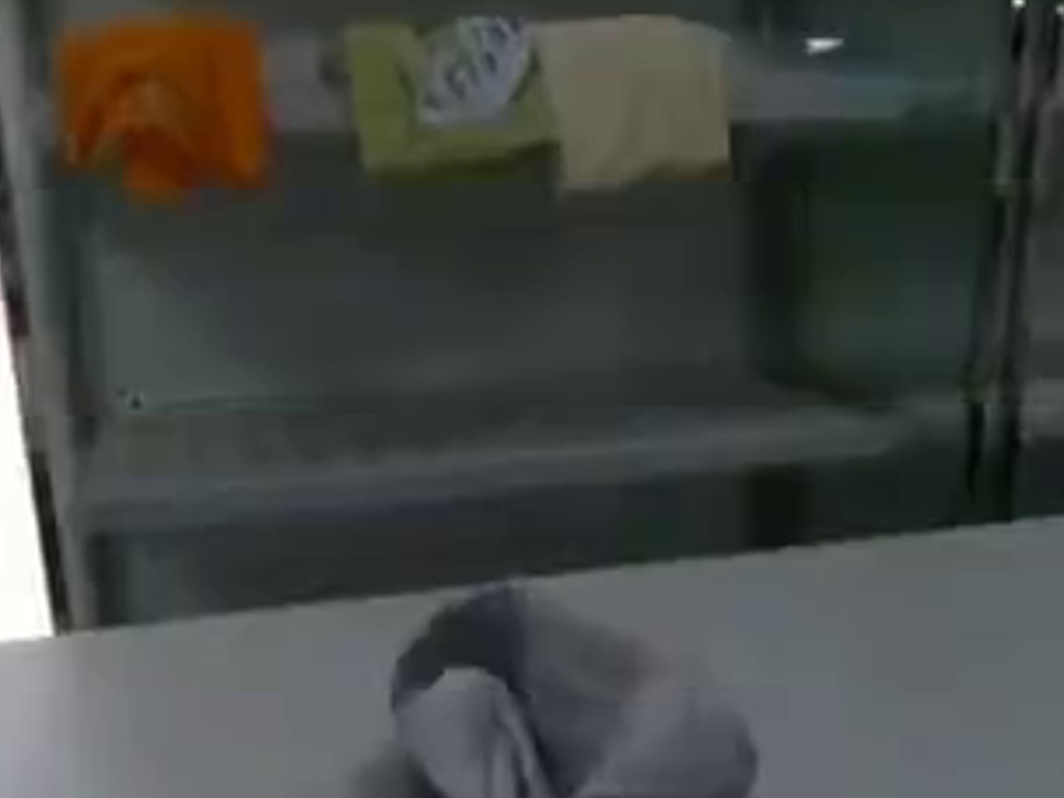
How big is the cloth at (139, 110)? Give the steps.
True span ≈ 17.8 cm
Edge pixels: (60, 117), (262, 101)
Apparent span = √((262 - 60)² + (117 - 101)²) = 203 px
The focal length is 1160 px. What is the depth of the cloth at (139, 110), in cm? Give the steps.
Depth = focal length · true span / apparent span = 1160 · 17.8 / 203 = 101.7 cm
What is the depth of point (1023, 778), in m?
0.428
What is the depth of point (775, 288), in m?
1.568
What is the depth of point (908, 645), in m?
0.551
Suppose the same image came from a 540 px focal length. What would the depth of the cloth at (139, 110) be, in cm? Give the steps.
Depth = focal length · true span / apparent span = 540 · 17.8 / 203 = 47.3 cm
